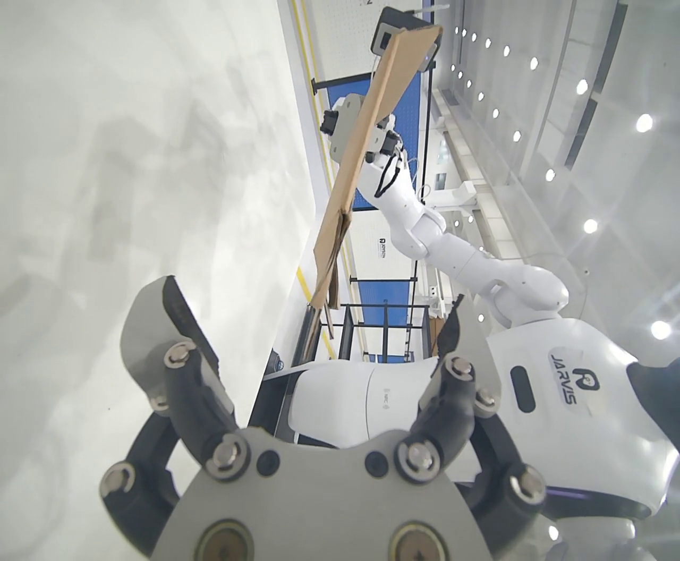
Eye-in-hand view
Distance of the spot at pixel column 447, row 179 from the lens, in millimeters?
About 5746mm.
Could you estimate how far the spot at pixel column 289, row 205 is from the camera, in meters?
Somewhere near 0.538m.
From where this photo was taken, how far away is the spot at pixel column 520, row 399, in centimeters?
Depth: 35.6cm.
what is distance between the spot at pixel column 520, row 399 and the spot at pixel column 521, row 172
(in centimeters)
Roughly 588.8cm in a straight line.
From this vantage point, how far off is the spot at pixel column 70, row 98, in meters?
The depth is 0.146m.
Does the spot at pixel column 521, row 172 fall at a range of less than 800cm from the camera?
yes
